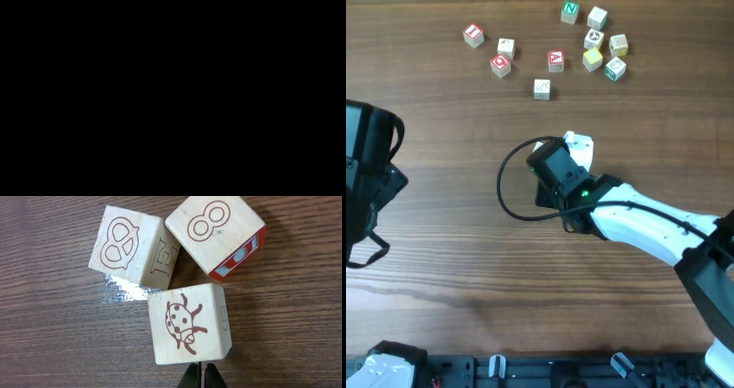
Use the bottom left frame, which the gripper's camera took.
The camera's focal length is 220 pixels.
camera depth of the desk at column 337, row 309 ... 10 centimeters
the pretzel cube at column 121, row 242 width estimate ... 4 centimeters
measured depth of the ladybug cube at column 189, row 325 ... 8 centimeters
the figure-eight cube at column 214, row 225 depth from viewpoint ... 9 centimeters
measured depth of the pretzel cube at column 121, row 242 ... 9 centimeters
